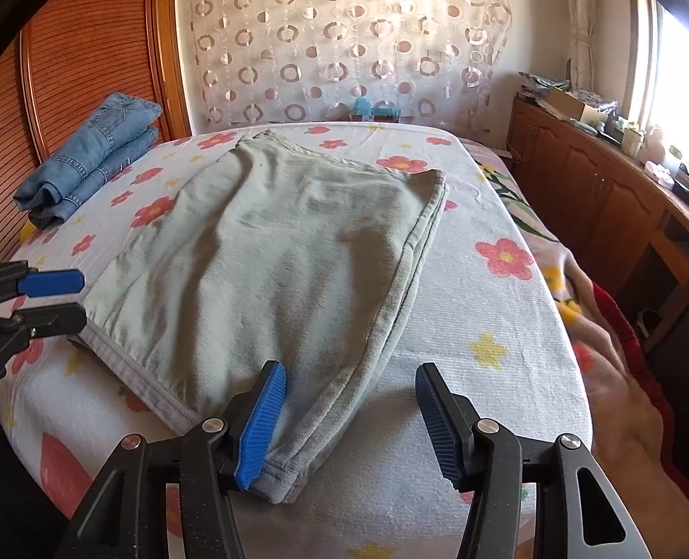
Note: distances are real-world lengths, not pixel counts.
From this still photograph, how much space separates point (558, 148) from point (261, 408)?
1.67 m

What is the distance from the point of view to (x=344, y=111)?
1772 mm

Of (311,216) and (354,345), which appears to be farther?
(311,216)

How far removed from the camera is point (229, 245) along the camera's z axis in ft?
0.58

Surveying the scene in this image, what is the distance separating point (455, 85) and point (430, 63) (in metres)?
0.21

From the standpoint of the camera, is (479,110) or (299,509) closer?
(299,509)

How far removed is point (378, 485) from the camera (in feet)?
0.30

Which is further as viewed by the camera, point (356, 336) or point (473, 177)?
point (473, 177)

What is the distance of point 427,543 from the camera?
7.2 centimetres

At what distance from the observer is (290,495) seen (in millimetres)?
88

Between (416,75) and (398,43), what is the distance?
250 mm

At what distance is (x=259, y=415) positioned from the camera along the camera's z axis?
0.279 feet

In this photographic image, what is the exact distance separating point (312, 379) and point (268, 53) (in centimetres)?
212.7

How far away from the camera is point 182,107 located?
5.678 feet

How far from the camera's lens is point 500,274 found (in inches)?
6.80

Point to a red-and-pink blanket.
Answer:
[639,375]

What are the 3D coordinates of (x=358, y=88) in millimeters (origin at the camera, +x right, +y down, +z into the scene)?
(80, -1241, 1658)

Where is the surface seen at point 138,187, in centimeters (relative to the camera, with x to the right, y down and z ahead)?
(-26.4, -12.2, 30.7)
